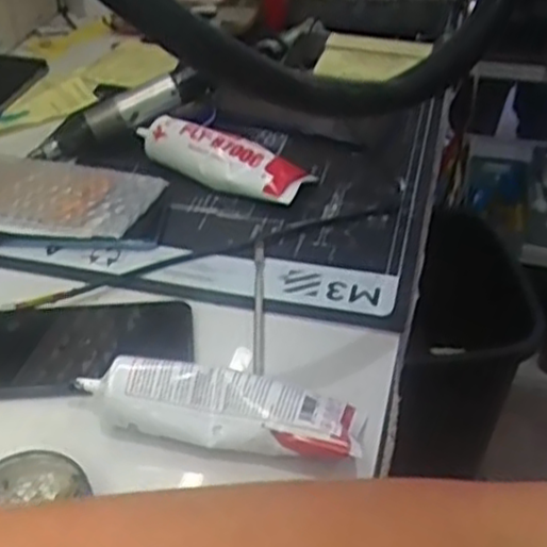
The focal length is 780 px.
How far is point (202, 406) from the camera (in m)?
0.41
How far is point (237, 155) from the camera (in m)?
0.63
